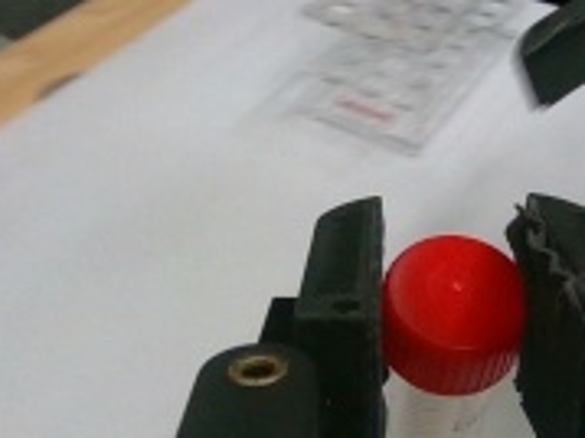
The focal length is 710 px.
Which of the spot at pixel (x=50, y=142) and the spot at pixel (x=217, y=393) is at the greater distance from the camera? the spot at pixel (x=50, y=142)
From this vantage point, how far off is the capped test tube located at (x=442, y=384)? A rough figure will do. 0.09 m
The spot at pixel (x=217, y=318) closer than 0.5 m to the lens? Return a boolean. true
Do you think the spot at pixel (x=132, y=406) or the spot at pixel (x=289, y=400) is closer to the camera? the spot at pixel (x=289, y=400)
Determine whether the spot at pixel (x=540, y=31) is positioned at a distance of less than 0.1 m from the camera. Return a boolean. false
